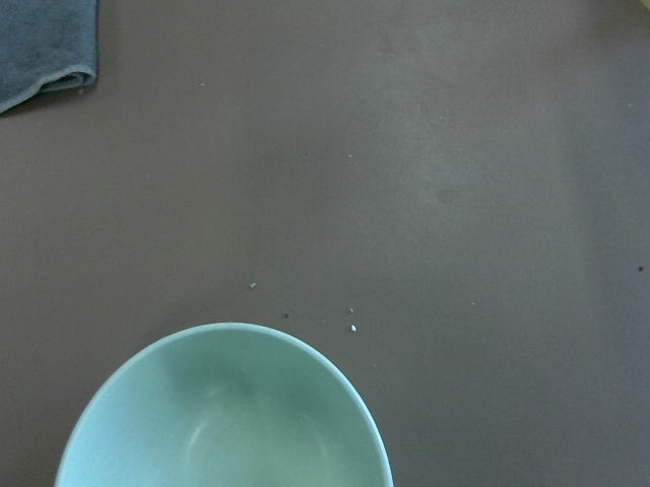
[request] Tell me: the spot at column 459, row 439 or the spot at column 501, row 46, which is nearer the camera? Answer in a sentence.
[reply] Of the spot at column 459, row 439 and the spot at column 501, row 46, the lower depth value goes to the spot at column 459, row 439.
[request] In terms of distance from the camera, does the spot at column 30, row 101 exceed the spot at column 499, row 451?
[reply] Yes
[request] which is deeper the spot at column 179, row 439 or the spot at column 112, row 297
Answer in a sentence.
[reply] Checking the spot at column 179, row 439 against the spot at column 112, row 297, the farther from the camera turns out to be the spot at column 112, row 297.
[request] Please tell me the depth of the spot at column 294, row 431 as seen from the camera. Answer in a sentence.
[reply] The distance from the camera to the spot at column 294, row 431 comes out to 234 mm.
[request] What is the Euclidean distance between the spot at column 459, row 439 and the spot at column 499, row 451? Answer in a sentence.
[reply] The spot at column 459, row 439 and the spot at column 499, row 451 are 18 mm apart.
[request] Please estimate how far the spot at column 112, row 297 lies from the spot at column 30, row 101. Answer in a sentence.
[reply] As the crow flies, the spot at column 112, row 297 to the spot at column 30, row 101 is 165 mm.
